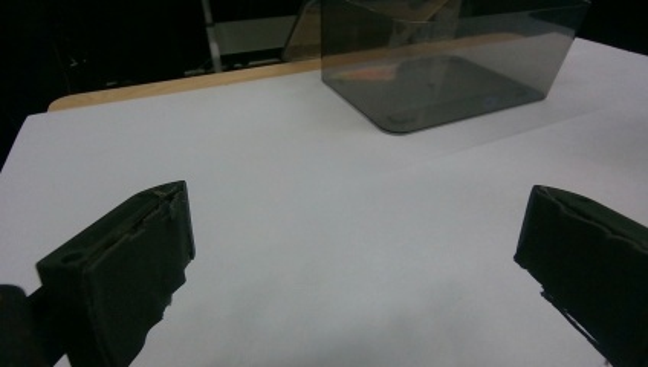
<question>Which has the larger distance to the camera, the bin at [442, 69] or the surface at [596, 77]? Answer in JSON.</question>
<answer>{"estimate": "surface at [596, 77]"}</answer>
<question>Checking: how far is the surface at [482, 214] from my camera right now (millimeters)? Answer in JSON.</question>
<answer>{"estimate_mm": 226}</answer>
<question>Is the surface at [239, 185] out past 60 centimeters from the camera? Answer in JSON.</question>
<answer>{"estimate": false}</answer>
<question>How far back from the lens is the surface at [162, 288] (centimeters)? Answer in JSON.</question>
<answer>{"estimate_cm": 7.5}</answer>
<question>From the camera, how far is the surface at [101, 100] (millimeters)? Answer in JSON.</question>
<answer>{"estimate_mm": 403}</answer>
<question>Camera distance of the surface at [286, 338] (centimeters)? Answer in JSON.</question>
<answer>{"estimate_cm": 15.9}</answer>
